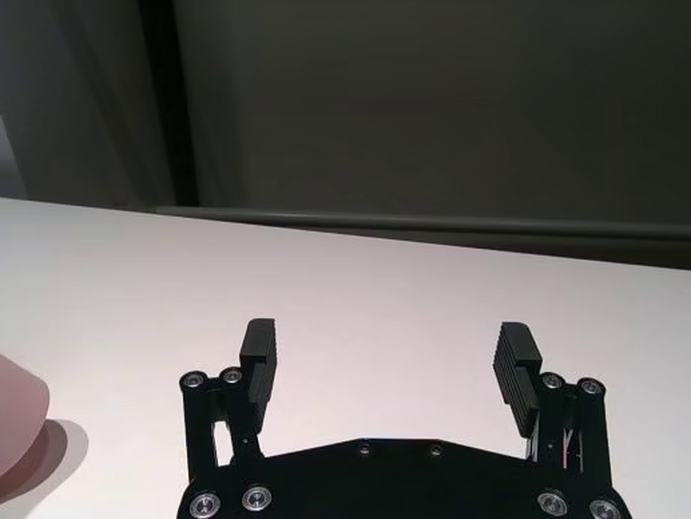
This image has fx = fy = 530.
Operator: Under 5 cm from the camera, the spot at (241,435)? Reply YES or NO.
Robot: NO
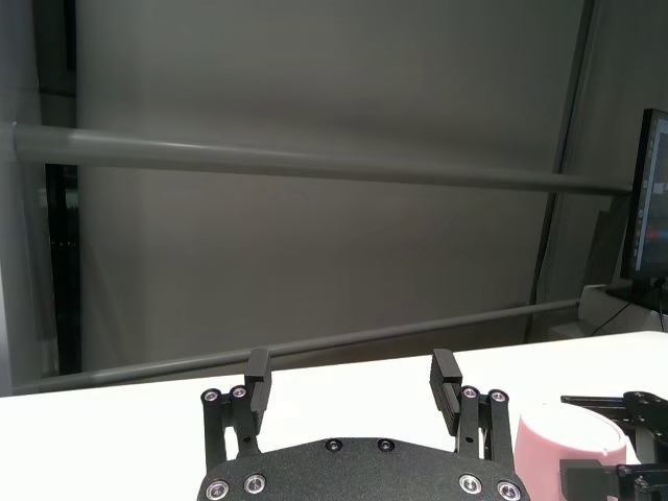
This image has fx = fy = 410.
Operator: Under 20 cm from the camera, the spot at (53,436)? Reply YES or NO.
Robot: NO
